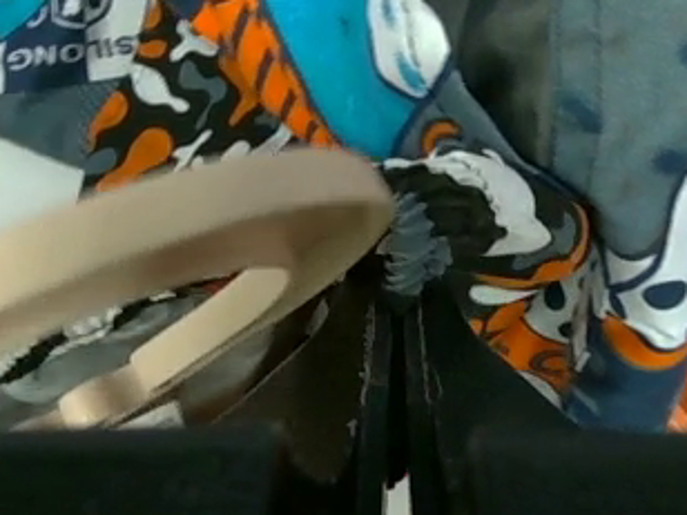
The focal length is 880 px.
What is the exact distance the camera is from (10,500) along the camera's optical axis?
0.04 metres

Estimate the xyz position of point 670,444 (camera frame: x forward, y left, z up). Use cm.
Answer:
(3.4, -1.3, -0.7)

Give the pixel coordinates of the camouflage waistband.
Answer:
[500,230]

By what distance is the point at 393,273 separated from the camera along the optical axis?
12.7 centimetres

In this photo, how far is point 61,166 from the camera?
549mm

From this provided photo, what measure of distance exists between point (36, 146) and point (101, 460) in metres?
0.54

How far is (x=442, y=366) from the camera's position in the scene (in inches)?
3.82

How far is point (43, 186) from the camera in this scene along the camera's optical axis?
549 millimetres

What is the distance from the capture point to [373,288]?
12.6 centimetres

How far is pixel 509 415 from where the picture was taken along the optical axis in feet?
0.28

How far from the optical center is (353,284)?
0.421ft

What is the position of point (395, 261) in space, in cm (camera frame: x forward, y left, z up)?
(12.7, -0.8, 0.0)
